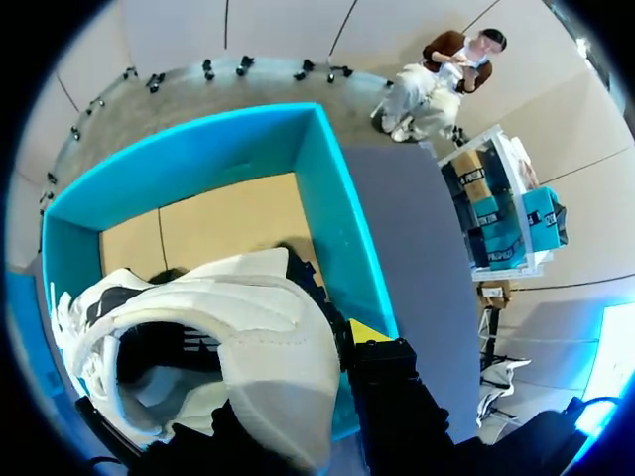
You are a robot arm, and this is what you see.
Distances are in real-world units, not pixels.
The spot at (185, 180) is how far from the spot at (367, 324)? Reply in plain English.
Between the spot at (367, 324) and the spot at (185, 180), the distance is 258 mm.

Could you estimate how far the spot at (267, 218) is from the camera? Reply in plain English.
Along the camera's viewing axis, the spot at (267, 218) is 269 mm out.

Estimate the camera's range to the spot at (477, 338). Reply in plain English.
The spot at (477, 338) is at a depth of 369 mm.

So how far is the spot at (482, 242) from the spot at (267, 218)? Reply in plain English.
The real-world distance between the spot at (482, 242) and the spot at (267, 218) is approximately 1257 mm.

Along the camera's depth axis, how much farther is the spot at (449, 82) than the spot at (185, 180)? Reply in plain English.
Subtracting the depth of the spot at (185, 180) from that of the spot at (449, 82) gives 709 mm.

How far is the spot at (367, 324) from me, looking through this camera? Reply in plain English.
The distance between the lens and the spot at (367, 324) is 184 mm.

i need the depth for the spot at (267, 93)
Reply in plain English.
From where the picture was taken, the spot at (267, 93) is about 1164 mm away.

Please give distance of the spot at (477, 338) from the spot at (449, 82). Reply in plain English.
Taking depth into account, the spot at (477, 338) and the spot at (449, 82) are 1475 mm apart.

